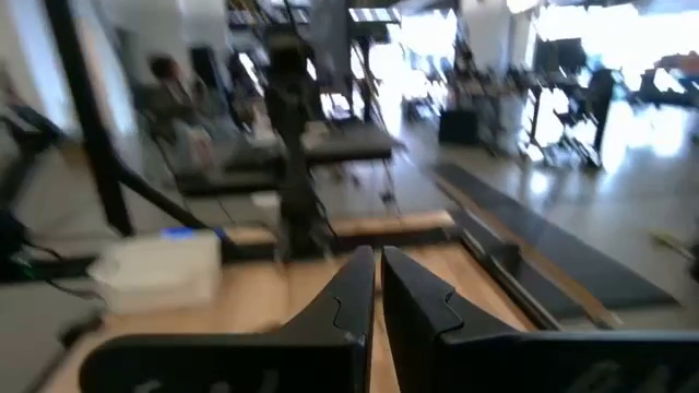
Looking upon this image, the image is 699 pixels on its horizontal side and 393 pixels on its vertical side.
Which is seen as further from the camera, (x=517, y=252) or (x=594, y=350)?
(x=517, y=252)

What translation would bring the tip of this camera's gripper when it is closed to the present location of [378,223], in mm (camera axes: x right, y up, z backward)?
(72, -45, -798)

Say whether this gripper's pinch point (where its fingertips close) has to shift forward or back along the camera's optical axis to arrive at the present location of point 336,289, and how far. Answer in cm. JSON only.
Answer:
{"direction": "back", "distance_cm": 3.5}

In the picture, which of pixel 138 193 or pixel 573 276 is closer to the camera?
pixel 138 193

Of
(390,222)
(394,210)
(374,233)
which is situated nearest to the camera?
(374,233)

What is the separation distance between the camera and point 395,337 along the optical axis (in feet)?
0.277

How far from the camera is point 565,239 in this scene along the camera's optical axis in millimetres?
2492

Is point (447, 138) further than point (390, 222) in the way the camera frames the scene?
Yes

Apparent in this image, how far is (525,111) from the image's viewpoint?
466.1cm

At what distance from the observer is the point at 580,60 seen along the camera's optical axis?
399.6cm

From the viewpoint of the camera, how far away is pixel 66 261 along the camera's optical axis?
0.753m

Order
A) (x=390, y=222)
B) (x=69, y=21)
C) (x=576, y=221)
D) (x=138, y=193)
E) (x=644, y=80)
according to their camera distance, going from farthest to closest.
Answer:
(x=644, y=80)
(x=576, y=221)
(x=390, y=222)
(x=138, y=193)
(x=69, y=21)

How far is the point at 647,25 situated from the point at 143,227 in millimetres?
5293

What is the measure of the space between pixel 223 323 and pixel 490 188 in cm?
338.0

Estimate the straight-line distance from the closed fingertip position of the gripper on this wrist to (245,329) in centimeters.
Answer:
53.5

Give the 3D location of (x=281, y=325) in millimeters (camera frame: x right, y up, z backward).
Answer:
(-108, -210, -580)

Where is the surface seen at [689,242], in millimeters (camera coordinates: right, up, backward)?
(2351, -303, -2385)

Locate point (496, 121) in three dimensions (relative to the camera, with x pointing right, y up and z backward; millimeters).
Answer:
(2105, 1080, -4919)

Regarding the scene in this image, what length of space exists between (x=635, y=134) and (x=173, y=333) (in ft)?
18.400

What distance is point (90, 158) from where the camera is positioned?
634 mm

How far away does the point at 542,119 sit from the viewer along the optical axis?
444.7 centimetres

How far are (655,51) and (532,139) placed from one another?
1.510m

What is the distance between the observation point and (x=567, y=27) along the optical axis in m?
4.106

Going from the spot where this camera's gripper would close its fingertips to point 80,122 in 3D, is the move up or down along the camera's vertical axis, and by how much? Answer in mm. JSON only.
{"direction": "up", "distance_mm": 152}

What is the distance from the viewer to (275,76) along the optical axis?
516 mm

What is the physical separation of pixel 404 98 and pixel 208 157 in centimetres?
420.7

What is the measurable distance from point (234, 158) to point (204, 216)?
238 mm
